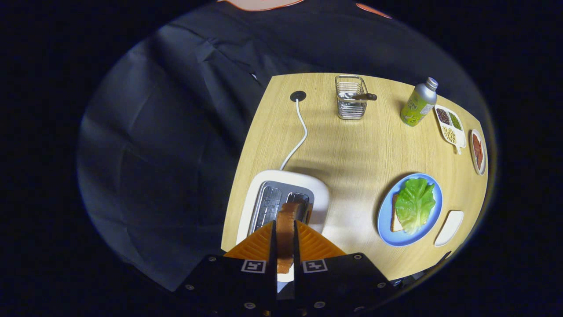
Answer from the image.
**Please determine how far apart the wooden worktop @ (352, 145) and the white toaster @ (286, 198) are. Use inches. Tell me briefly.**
My estimate is 9.7 in.

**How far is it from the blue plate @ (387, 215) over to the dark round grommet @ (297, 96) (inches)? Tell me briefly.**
roughly 19.3 in

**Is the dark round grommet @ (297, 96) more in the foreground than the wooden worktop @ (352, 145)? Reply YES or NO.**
NO

